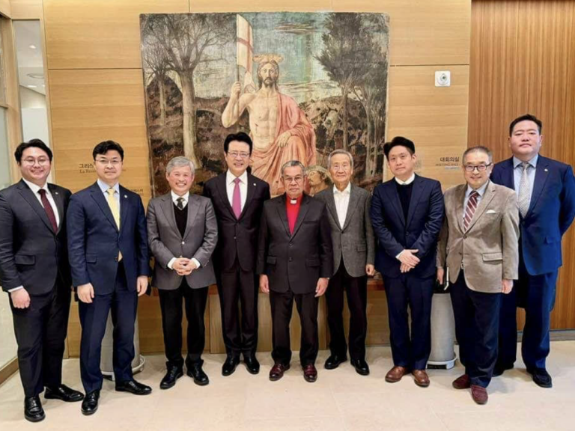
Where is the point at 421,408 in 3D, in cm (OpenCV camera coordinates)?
(100, 144, 296)

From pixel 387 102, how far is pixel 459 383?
2.61 meters

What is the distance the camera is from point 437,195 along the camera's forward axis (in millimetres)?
3178

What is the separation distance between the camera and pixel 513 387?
10.7ft

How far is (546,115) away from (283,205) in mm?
3110

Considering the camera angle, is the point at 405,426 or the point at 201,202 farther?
the point at 201,202

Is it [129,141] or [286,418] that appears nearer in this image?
[286,418]

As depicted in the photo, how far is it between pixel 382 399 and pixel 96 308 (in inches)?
91.1

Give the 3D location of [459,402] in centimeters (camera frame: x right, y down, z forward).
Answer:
(131, 143, 302)

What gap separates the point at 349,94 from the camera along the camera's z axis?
3.87 metres

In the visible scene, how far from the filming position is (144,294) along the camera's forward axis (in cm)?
353

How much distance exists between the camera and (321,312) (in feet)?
13.3

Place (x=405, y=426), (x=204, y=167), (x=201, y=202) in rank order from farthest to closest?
(x=204, y=167) > (x=201, y=202) > (x=405, y=426)

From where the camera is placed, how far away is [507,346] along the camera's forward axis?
3470 millimetres

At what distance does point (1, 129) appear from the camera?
369 cm

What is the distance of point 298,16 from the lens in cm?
376

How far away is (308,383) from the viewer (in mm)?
3332

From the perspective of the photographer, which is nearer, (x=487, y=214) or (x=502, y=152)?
(x=487, y=214)

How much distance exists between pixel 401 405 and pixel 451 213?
1.53 metres

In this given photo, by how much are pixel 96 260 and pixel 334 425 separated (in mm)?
2085

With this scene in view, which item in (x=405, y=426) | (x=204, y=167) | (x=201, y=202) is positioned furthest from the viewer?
(x=204, y=167)

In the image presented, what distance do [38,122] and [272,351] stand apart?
10.3ft

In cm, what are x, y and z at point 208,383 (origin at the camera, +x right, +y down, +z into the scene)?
(-67, 142, 333)
